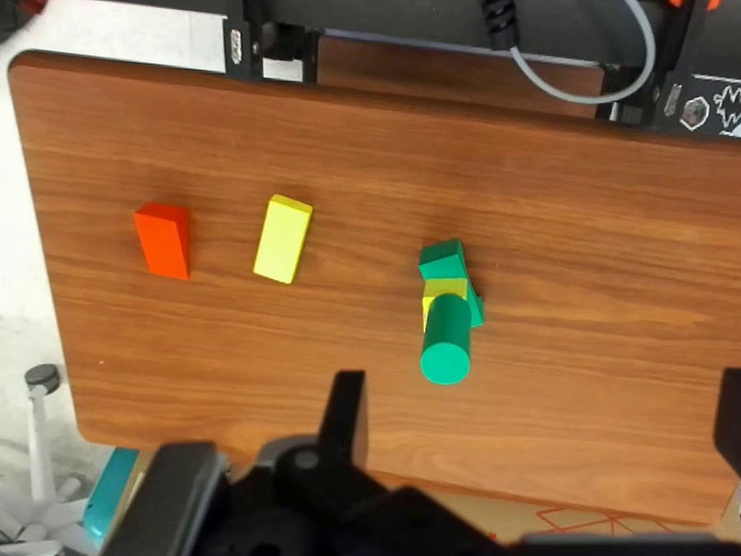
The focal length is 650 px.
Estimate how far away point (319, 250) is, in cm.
48.4
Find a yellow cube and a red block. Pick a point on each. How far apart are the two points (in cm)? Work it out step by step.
Yellow cube: pixel (288, 213), depth ≈ 45.7 cm
Red block: pixel (163, 220), depth ≈ 45.8 cm
Difference across the image ≈ 8.9 cm
Depth difference = 45.8 − 45.7 = 0.1 cm
Distance = √(difference across the image² + depth difference²) = √(8.9² + 0.1²) = 8.9 cm
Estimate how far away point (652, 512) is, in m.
0.584
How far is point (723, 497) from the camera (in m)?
0.567
